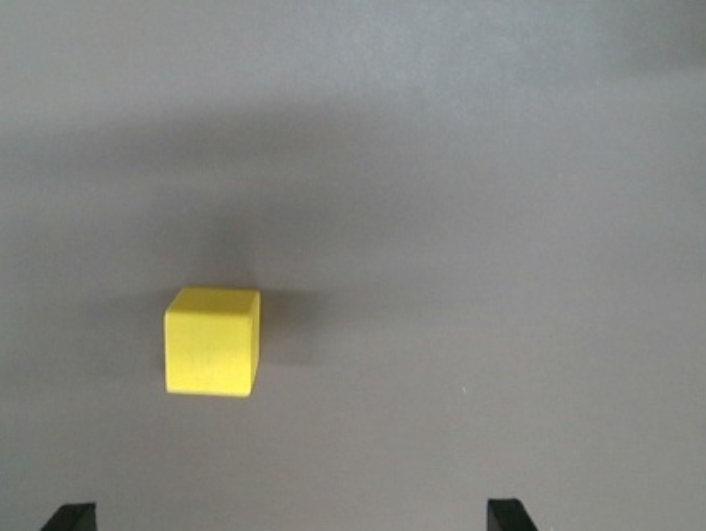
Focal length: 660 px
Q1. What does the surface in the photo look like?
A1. Plain, smooth and grey

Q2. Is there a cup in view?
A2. No, there isn't

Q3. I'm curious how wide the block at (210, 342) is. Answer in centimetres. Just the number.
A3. 5.4

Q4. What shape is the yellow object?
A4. Roughly a cube

